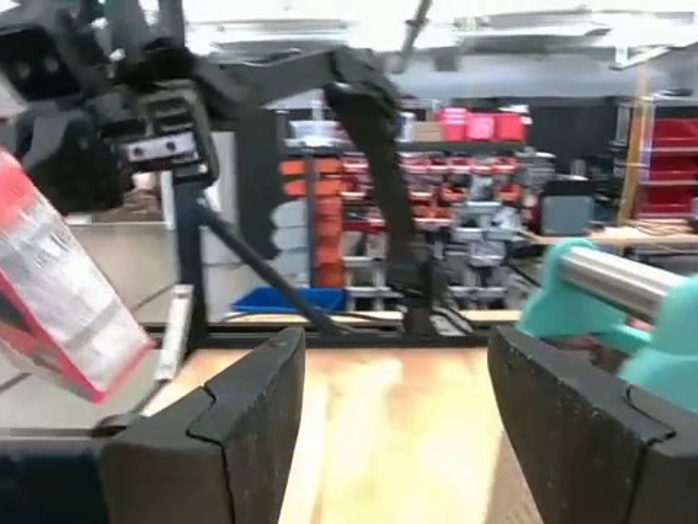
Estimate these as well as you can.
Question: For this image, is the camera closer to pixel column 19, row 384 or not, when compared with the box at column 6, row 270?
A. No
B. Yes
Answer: A. No

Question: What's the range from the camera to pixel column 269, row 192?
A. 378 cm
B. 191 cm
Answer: A. 378 cm

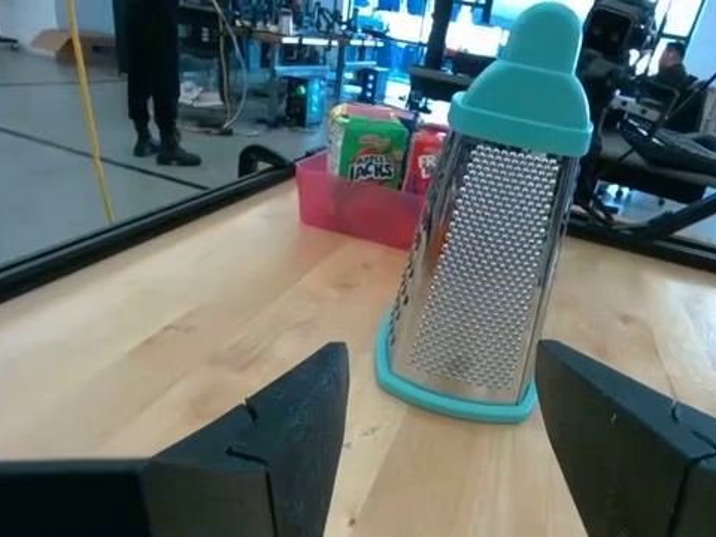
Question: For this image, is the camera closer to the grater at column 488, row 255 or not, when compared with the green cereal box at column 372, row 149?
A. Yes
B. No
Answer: A. Yes

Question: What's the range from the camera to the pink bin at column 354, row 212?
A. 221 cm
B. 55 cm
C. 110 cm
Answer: B. 55 cm

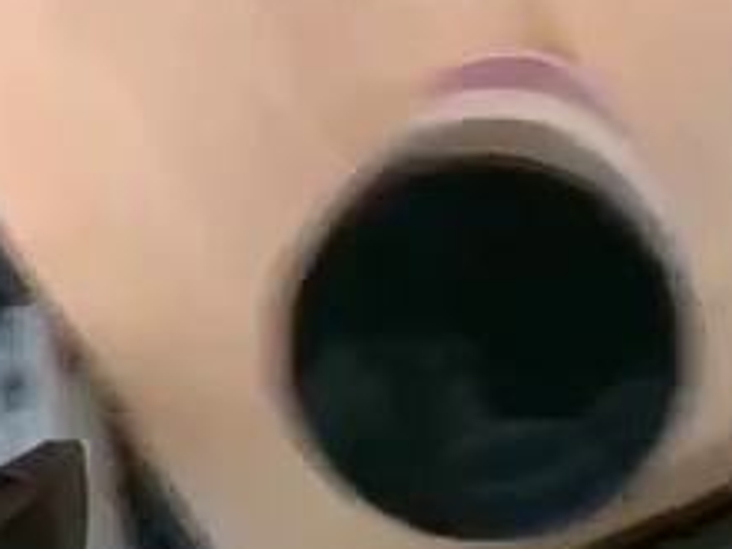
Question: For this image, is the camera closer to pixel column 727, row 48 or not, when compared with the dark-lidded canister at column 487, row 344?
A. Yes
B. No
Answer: B. No

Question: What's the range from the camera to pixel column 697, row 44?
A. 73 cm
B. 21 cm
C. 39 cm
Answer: B. 21 cm

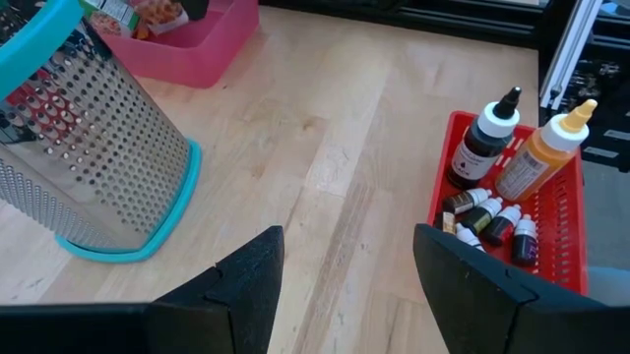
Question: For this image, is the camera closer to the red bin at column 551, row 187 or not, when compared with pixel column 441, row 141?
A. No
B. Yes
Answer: B. Yes

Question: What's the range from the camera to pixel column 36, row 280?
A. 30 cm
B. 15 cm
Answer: A. 30 cm

